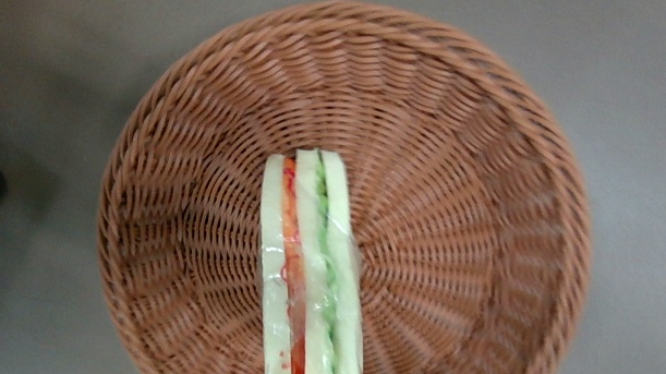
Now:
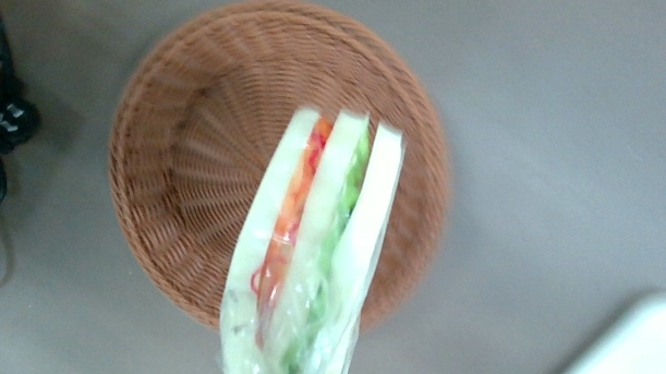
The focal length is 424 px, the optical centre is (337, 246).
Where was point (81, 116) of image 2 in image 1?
[59, 177]
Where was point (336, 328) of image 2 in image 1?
moved
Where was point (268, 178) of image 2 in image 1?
moved
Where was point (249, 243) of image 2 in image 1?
moved
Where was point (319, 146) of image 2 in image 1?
moved
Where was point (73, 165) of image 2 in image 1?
[51, 241]
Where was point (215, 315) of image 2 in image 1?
out of view
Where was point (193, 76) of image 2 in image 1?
[210, 117]
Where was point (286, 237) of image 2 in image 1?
moved
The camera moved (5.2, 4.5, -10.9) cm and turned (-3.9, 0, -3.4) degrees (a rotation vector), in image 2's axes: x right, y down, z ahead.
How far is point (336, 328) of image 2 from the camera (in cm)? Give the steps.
In image 1: it moved, so can't triangulate
Depth ≈ 12.8 cm
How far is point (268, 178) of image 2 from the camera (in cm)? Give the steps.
In image 1: it moved, so can't triangulate
Depth ≈ 14.9 cm
